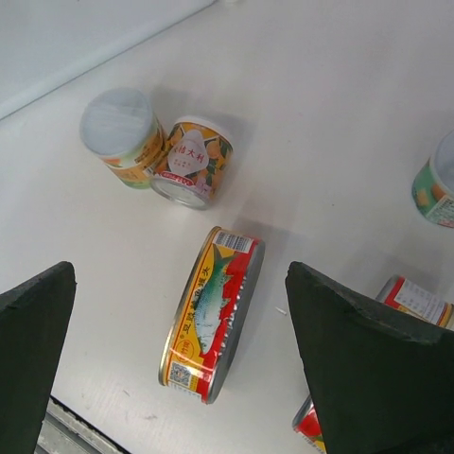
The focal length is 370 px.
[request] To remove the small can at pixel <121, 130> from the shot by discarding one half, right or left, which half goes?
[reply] Left
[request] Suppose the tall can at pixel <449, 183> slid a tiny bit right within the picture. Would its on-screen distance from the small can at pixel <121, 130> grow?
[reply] Yes
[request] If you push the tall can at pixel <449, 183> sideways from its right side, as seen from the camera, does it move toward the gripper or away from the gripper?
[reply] Toward the gripper
